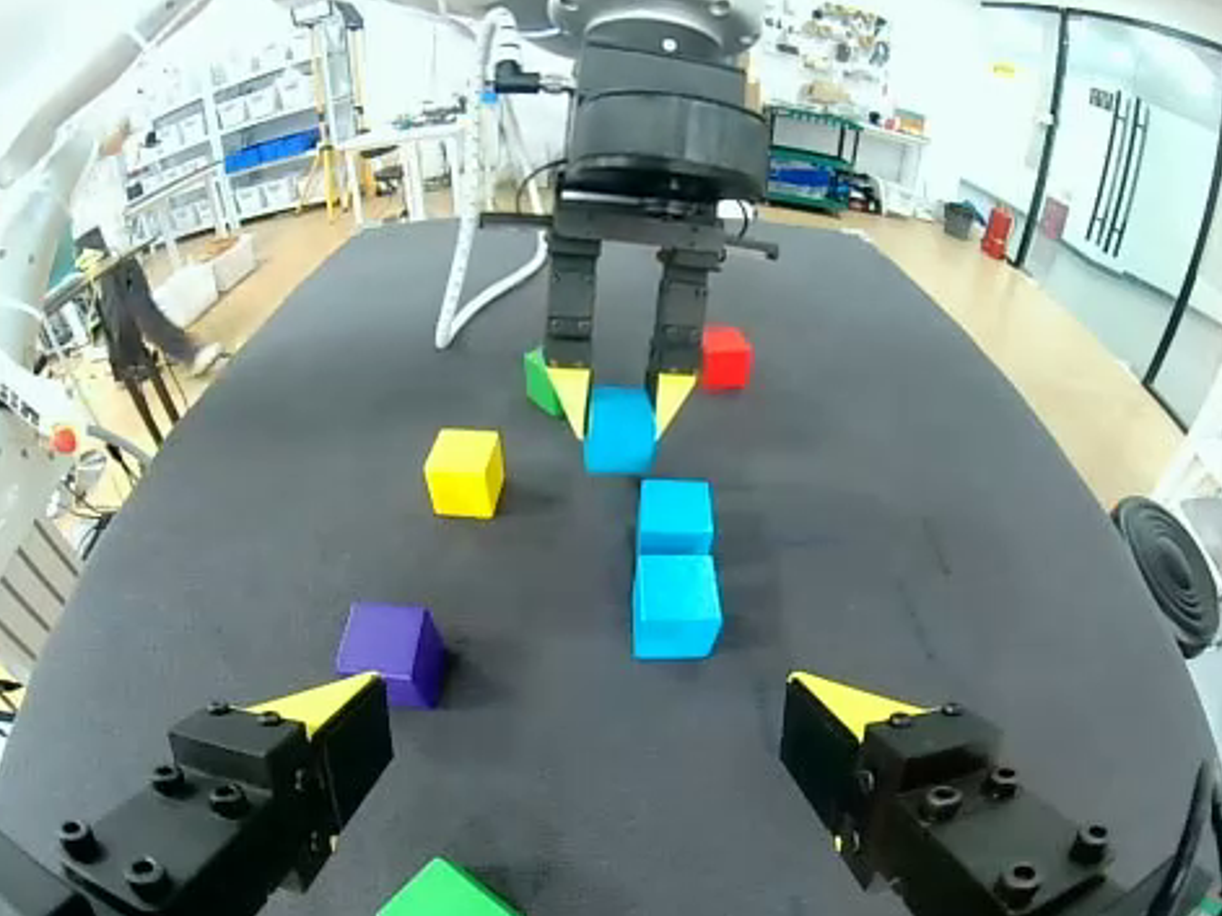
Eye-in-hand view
Which vertical direction in the image is the light-blue cube @ (678, 600) from the blue cube @ (621, 437)? Answer up or down.
Down.
in the photo, does the blue cube @ (621, 437) have to go down or up to get to the purple cube @ (390, 639)?
Down.
To get to the red cube @ (725, 346), which way along the depth axis does the light-blue cube @ (678, 600) move, closer to the camera or farther from it?
Farther.
Toward which side of the frame must the purple cube @ (390, 639) be moved to get to the red cube @ (725, 346)? Say left or right.
Right.
